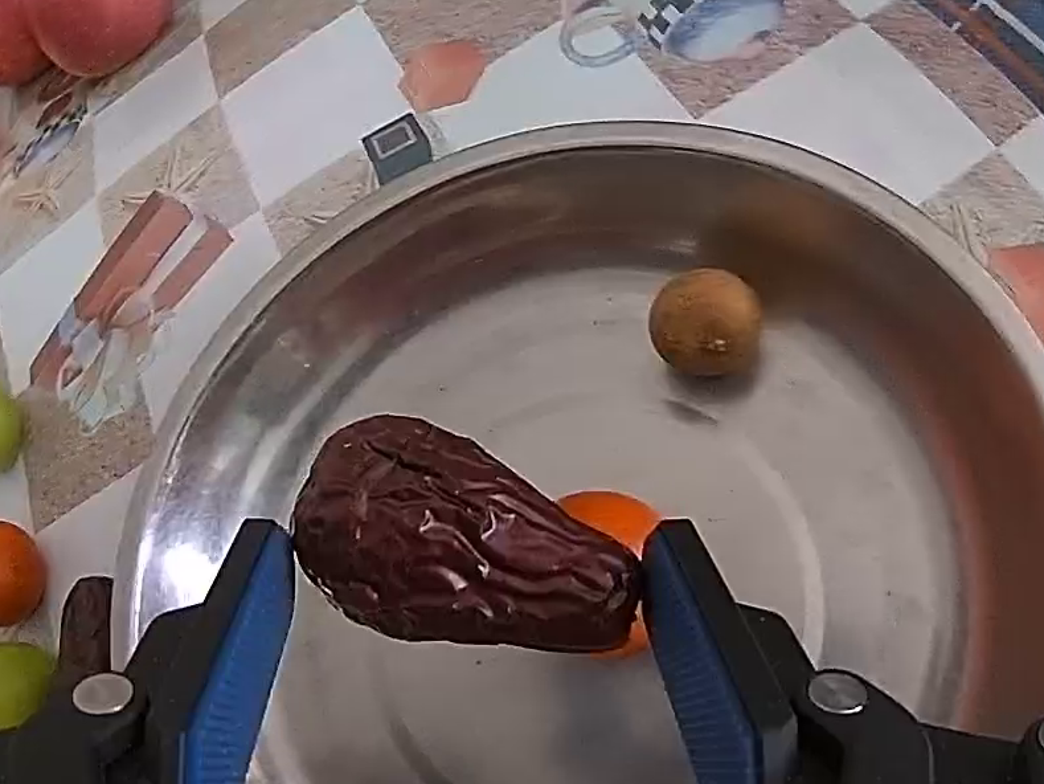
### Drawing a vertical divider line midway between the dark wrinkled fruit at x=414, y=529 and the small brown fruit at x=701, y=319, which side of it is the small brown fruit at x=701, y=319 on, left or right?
right

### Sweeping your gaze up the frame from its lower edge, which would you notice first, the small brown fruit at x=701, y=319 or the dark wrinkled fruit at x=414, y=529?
the dark wrinkled fruit

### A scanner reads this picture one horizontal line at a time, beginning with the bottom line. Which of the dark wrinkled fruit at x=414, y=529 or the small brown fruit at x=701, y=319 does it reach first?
the dark wrinkled fruit

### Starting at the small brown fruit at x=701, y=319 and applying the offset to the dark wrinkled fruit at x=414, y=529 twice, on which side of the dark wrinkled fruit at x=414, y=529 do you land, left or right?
left

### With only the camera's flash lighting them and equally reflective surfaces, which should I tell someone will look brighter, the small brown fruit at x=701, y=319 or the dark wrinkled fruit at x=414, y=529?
the dark wrinkled fruit

